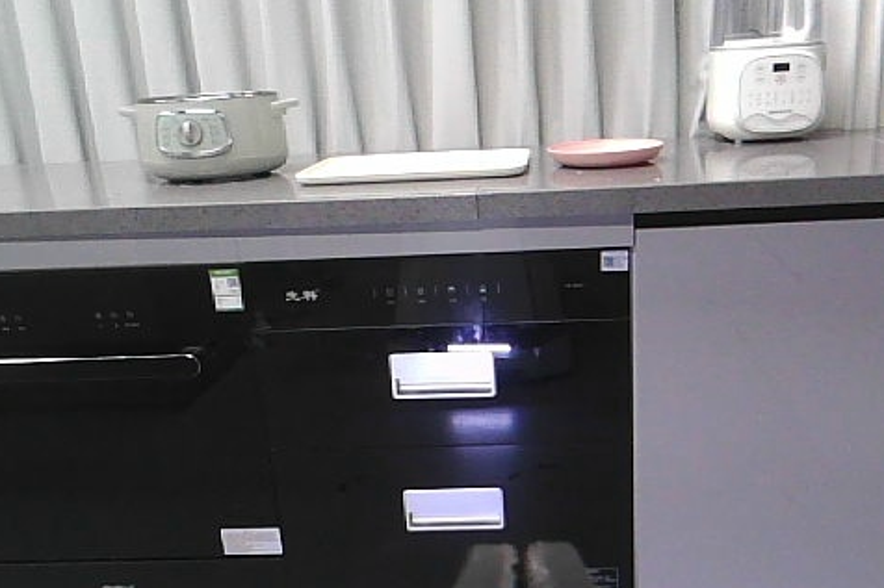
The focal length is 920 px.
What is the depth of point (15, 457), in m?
1.513
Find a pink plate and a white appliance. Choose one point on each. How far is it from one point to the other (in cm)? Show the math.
Pink plate: at (580, 153), depth ≈ 148.3 cm
White appliance: at (766, 67), depth ≈ 164.4 cm
Offset in the image plane ≈ 39.0 cm
Depth offset = 164.4 - 148.3 = 16.1 cm
Distance = √(offset in the image plane² + depth offset²) = √(39.0² + 16.1²) = 42.2 cm
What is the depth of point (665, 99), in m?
1.870
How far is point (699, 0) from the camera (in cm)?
181.2
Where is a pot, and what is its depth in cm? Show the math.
Position in the image: (192, 134)
Opposite edges: (138, 141), (284, 131)
Span in the image = √((284 - 138)² + (141 - 131)²) = 146 px
Physical span ≈ 23.8 cm
Depth = focal length × physical span / span in the image = 920 × 23.8 / 146 = 150.0 cm
